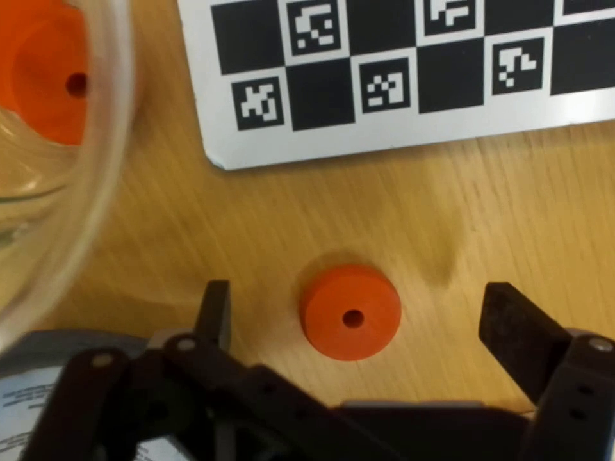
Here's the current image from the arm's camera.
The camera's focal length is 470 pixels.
### Can you estimate how wide the orange disc at (351, 303) actually is?
roughly 37 millimeters

### Give the depth of the orange disc at (351, 303) relative to the camera.
roughly 171 millimeters

### Calculate the distance from the checkered board at (331, 77) to the orange disc at (351, 303).
roughly 79 millimeters

